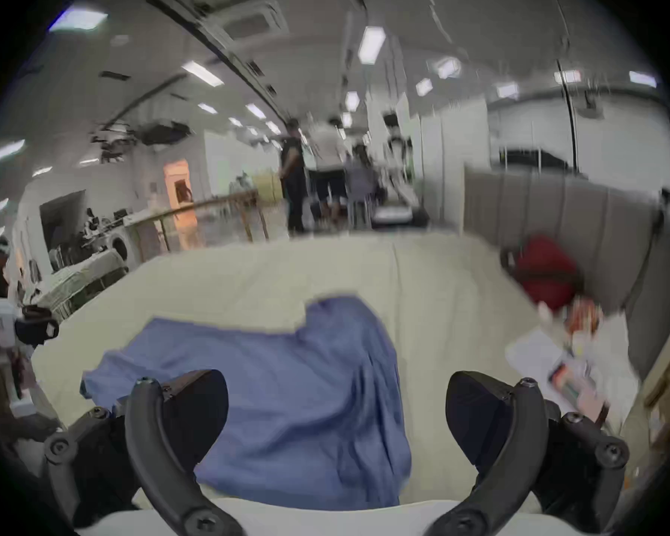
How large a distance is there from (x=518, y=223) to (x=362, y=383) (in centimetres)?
78.7

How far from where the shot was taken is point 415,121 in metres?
3.335

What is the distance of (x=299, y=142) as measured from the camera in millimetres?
2565

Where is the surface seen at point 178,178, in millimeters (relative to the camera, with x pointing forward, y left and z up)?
(5766, 5500, 3188)

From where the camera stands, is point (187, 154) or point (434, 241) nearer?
point (434, 241)

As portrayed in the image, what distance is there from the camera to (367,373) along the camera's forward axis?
29.5 cm

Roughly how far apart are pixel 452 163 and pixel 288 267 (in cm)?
302.2

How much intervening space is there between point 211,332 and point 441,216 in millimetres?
3550

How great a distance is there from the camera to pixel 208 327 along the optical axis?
440mm

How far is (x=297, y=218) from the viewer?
9.925 feet

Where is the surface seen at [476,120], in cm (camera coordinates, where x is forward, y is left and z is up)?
(180.5, -171.9, 182.7)

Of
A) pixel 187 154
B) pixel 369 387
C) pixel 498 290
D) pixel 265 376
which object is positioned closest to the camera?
pixel 369 387

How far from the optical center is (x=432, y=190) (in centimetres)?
329.7

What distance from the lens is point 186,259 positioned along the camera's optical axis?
1.008 m

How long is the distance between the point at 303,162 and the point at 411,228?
5.586 ft

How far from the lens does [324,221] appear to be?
322.8cm

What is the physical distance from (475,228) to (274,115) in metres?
8.126

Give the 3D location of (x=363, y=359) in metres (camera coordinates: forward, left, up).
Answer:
(0.320, -0.047, -0.147)

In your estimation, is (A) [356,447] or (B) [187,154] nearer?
(A) [356,447]

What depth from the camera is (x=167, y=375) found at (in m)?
0.295

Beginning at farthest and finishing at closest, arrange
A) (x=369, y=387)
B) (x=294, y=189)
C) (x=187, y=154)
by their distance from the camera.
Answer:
(x=187, y=154) → (x=294, y=189) → (x=369, y=387)

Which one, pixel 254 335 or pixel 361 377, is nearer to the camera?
pixel 361 377

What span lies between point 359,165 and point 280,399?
9.739 feet
